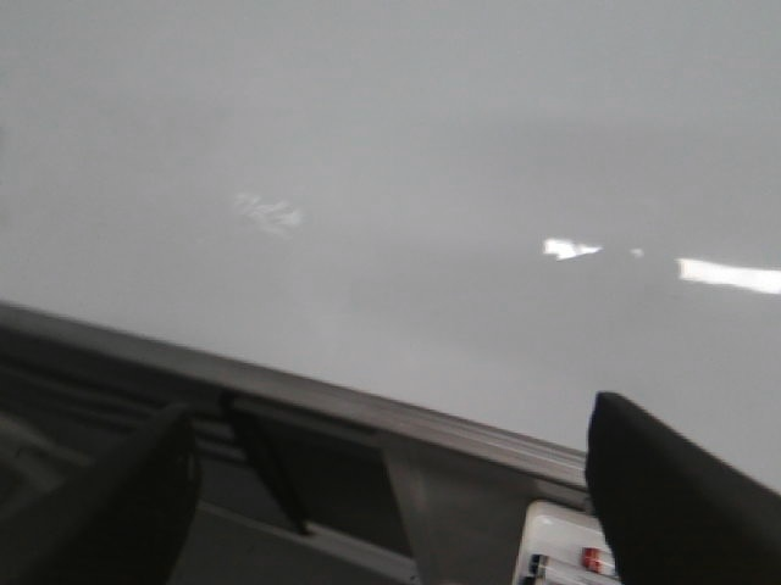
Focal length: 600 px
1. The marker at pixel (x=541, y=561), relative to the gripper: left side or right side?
To grasp the marker at pixel (x=541, y=561), the jaws have to slide right.
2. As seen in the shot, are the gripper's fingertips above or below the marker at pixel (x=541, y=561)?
The gripper's fingertips appear above the marker at pixel (x=541, y=561) in the shot.
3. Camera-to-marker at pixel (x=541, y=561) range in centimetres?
The marker at pixel (x=541, y=561) has a depth from the camera of 41.4 cm.
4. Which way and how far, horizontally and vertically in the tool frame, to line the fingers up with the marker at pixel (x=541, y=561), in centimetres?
In the gripper frame, pointing the fingers straight at the marker at pixel (x=541, y=561) calls for a shift of 10.3 cm to the right and 25.6 cm down.
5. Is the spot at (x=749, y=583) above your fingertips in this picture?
No.
